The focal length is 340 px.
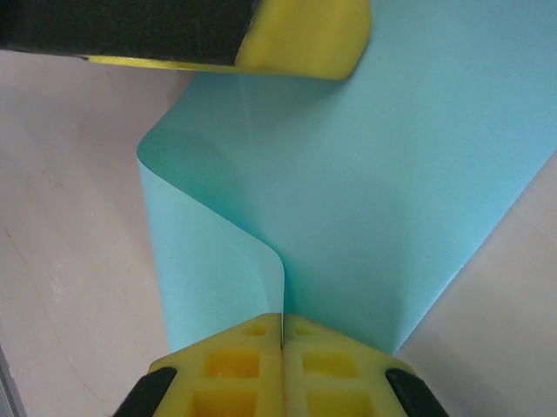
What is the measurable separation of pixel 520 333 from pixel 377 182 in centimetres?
4.3

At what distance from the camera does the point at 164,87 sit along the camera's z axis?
0.13 metres

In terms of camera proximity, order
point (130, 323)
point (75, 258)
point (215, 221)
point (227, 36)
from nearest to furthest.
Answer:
point (227, 36) → point (215, 221) → point (130, 323) → point (75, 258)

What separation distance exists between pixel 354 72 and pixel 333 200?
33mm

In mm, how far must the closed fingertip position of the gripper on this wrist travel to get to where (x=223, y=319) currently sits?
23

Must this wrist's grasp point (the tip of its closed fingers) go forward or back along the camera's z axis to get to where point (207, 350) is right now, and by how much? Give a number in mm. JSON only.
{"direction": "back", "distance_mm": 23}

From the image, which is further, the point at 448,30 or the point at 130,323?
the point at 130,323

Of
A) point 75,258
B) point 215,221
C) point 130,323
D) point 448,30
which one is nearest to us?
point 448,30

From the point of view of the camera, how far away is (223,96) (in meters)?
0.11

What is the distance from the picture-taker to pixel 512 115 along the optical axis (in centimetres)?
7.0

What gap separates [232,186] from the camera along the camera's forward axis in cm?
10.8

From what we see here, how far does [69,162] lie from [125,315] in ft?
0.26

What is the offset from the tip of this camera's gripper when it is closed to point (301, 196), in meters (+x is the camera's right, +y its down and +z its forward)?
(0.006, -0.037, 0.002)

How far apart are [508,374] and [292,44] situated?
79mm

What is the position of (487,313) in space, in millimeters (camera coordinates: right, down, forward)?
(45, 22, 72)

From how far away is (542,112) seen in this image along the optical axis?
0.07 metres

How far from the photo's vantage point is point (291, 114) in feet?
0.32

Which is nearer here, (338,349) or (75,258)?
(338,349)

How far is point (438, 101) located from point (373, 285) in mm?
46

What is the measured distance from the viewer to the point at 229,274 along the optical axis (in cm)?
10.7

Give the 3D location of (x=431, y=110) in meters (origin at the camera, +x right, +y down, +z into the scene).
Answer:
(0.036, -0.023, 0.078)

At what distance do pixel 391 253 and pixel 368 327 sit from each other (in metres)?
0.02

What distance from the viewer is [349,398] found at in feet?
0.19

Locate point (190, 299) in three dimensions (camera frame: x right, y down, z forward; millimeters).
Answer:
(-29, 31, 115)

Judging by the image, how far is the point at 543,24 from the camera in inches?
2.66

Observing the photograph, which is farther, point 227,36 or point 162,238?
point 162,238

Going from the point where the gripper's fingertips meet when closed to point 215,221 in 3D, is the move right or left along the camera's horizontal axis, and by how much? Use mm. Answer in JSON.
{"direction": "left", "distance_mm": 21}
